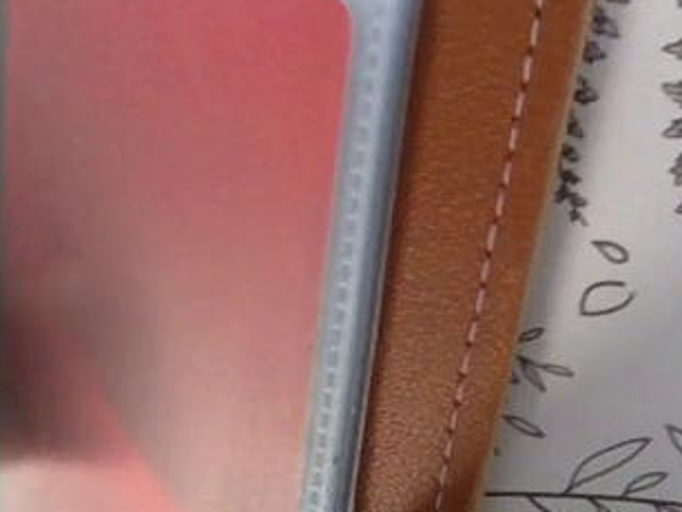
**Question:** how far away is the spot at 404,311 from the camera in this shot
Measure in cm. Digits only.
**Answer:** 9.0

**Question:** If I'm looking through this camera, how far away is the spot at 565,282 (cm)? Digits only.
**Answer:** 8.6

**Question:** Let me know the depth of the spot at 162,251. Measure in cm. Digits only.
**Answer:** 9.6

**Question:** Estimate the real-world distance between the spot at 162,251 and the spot at 565,282. Measure in cm. Digits only.
**Answer:** 3.9

**Question:** From the viewpoint of this shot, is the spot at 56,324 under 6.5 cm away? (Y/N)
**Answer:** N

